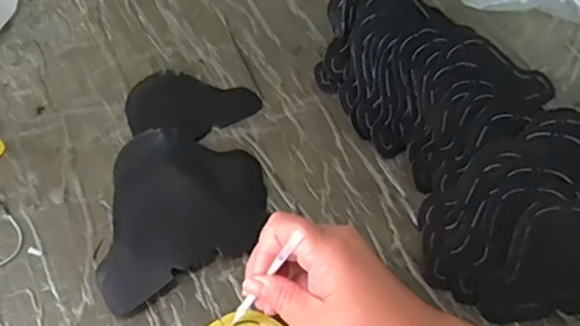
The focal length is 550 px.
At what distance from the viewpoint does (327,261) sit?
12.87 inches

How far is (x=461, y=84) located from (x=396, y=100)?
6.2 centimetres

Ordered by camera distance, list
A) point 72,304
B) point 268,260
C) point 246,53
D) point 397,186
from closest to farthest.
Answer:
point 268,260 < point 72,304 < point 397,186 < point 246,53

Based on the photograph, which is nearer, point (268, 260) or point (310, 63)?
point (268, 260)

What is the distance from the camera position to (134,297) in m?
0.385

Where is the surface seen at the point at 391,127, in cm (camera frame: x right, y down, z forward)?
(8.8, -3.2, 50.0)

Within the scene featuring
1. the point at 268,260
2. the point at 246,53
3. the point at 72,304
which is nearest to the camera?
the point at 268,260

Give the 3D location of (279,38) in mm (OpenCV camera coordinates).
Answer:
(-11, -126, 549)

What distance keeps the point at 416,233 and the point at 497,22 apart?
26.9cm

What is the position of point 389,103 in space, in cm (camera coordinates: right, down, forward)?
(8.7, -5.4, 50.2)

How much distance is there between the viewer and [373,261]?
33.8 cm

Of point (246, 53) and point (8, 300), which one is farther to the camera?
point (246, 53)

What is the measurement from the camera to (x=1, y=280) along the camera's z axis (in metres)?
0.386

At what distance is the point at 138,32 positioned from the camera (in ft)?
1.712

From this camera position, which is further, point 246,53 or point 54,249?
point 246,53

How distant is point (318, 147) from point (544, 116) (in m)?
0.194

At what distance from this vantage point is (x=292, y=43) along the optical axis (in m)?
0.547

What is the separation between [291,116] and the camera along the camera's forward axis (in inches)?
19.78

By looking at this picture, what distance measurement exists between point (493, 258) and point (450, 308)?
0.052 metres

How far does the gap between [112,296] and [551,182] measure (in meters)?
0.349

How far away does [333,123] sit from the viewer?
505 mm

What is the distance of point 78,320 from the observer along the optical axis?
0.383m
